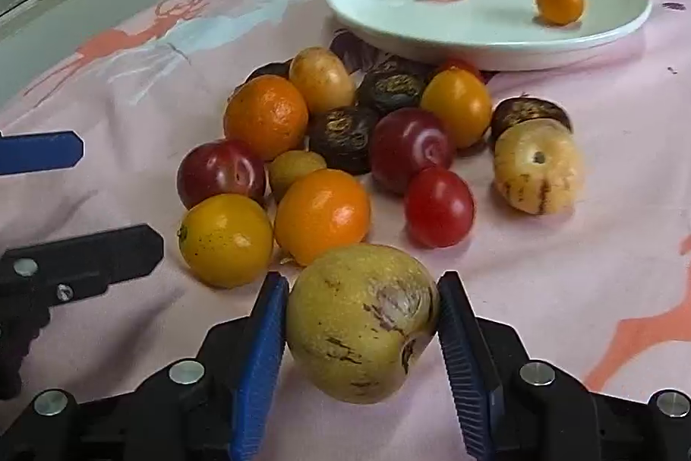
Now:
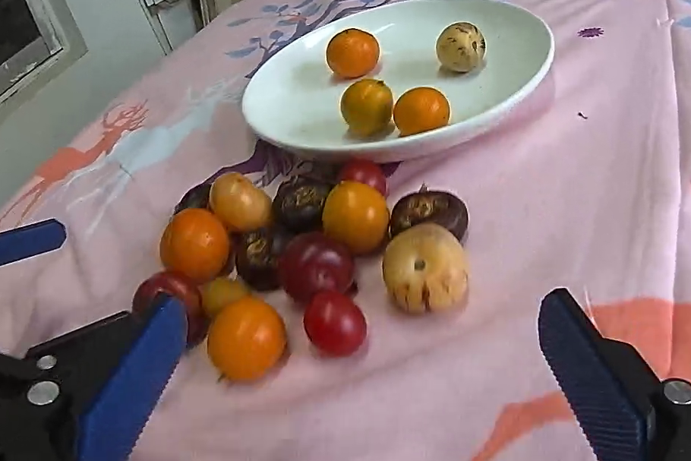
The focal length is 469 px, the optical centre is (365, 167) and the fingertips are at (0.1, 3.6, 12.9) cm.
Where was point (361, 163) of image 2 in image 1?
[459, 63]
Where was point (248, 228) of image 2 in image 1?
[331, 106]
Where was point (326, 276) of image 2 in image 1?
[433, 153]
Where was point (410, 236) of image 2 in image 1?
[526, 129]
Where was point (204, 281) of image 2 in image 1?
[274, 153]
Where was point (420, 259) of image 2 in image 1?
[540, 152]
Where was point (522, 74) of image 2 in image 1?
[621, 14]
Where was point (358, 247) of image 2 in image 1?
[457, 139]
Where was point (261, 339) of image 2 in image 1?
[344, 218]
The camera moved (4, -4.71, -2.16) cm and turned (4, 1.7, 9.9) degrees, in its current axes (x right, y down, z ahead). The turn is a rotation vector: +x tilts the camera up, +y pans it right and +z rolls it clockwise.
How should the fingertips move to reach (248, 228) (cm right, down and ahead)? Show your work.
Match in image 1: (331, 106)
Lens distortion: small
With the camera's turn undone = (331, 106) rotated by (-4, -1.7, -9.9) degrees = (310, 147)
Disparity in y = 147 - 228 = -81 px
Pixels from centre = 147 - 167 = -20 px
Depth = (focal length * move down - pixels from centre * move ahead) / disparity = (469 * (-4.71) - (-20) * (-2.16)) / (-81) = (-2208.99 - 43.2) / (-81) = -2252.19 / (-81) = 27.8 cm
Right of the camera: about -7.1 cm
Down from the camera: about 3.8 cm
From the fingertips = (right, down, depth) - fingertips = (-7.1, 3.8, 27.8) - (0.1, 3.6, 12.9) = (-7.2, 0.2, 14.9) cm
Between the fingers? no
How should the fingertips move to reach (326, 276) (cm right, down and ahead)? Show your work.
Match in image 1: (433, 153)
Lens distortion: small
With the camera's turn undone = (433, 153) rotated by (-4, -1.7, -9.9) degrees = (418, 175)
Disparity in y = 175 - 276 = -101 px
Pixels from centre = 175 - 167 = 8 px
Depth = (focal length * move down - pixels from centre * move ahead) / disparity = (469 * (-4.71) - 8 * (-2.16)) / (-101) = (-2208.99 - (-17.28)) / (-101) = -2191.71 / (-101) = 21.7 cm
Right of the camera = (x - centre x) * depth / focal length = (326 - 365) * 21.7 / 469 = -1.8 cm
Down from the camera = (y - centre y) * depth / focal length = (276 - 167) * 21.7 / 469 = 5.0 cm
From the fingertips = (right, down, depth) - fingertips = (-1.8, 5.0, 21.7) - (0.1, 3.6, 12.9) = (-1.9, 1.4, 8.8) cm
Between the fingers? no
